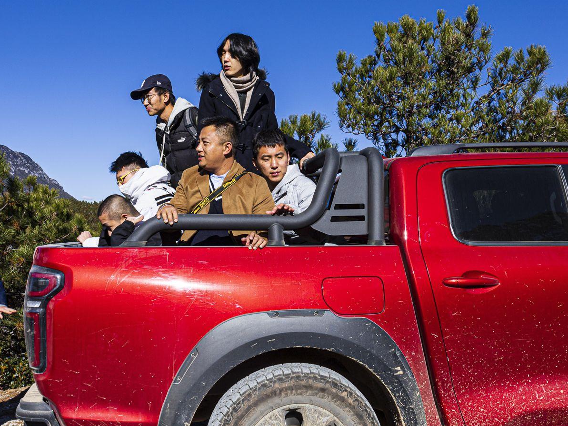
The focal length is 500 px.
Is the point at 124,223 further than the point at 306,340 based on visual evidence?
Yes

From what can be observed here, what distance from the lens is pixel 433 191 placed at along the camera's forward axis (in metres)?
2.61

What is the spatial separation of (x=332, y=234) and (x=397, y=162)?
507 millimetres

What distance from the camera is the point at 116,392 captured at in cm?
219

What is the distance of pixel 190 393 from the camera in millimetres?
2198

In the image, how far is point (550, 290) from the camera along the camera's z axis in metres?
2.47

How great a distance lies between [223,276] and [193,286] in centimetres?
14

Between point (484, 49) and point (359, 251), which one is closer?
point (359, 251)

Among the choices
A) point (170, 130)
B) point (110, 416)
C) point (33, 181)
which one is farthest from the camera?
point (33, 181)

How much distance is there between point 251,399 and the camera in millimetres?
2215

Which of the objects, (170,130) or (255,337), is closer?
(255,337)

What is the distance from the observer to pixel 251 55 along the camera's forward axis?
4.08 metres

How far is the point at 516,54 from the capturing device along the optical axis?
8533 millimetres

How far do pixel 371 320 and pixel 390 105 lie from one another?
693 cm

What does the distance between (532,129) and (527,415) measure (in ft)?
21.0

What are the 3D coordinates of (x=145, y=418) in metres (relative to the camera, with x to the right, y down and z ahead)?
(-0.62, 0.92, 2.20)

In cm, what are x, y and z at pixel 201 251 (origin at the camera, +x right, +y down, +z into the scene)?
(-38, 18, 231)

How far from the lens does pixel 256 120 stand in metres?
4.28

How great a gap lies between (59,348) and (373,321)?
55.8 inches

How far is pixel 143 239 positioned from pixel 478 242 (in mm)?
1643

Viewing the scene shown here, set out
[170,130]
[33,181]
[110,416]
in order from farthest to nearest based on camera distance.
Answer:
[33,181]
[170,130]
[110,416]

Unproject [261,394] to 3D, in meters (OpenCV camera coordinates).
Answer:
(-0.10, 0.81, 2.23)

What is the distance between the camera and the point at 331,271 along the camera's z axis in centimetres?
235
